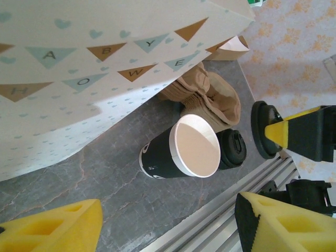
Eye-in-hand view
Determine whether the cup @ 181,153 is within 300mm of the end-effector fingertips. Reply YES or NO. YES
